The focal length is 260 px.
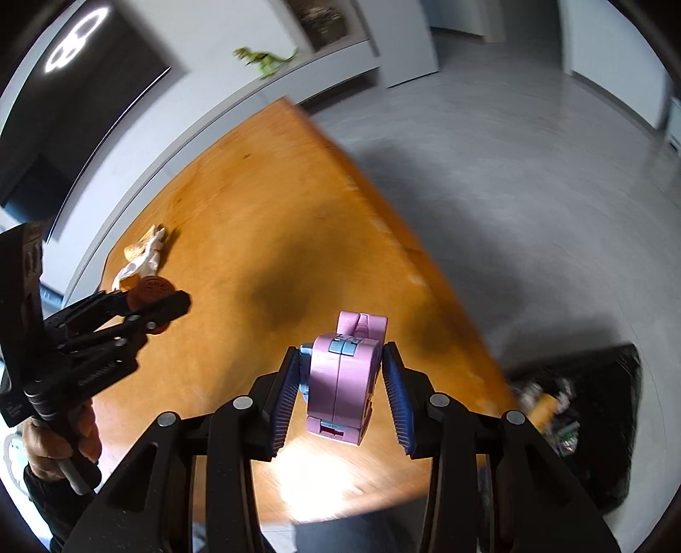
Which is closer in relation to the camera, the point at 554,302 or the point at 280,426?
the point at 280,426

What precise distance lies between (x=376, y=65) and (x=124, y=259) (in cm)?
138.3

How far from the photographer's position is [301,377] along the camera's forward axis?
0.109 m

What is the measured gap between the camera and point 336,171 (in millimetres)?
291

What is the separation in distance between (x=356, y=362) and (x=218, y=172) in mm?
476

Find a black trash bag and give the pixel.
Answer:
(596, 404)

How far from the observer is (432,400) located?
0.073 metres

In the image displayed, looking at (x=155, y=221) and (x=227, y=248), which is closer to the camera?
(x=227, y=248)

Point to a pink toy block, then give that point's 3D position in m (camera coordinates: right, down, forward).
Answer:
(345, 383), at (0.001, 0.037, 0.096)

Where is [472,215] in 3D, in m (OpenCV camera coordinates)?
(0.370, -0.201, 0.659)

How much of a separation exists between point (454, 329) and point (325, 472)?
148 mm

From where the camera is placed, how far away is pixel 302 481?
0.167m

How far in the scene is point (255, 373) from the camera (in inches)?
8.76

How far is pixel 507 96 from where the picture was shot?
2.625 feet

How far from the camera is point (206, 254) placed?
12.72 inches

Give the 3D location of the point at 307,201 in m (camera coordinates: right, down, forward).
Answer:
(-0.040, -0.097, 0.286)

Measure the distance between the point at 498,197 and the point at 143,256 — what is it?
88.4cm

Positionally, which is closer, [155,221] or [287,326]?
[287,326]

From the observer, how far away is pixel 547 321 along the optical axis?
0.477m
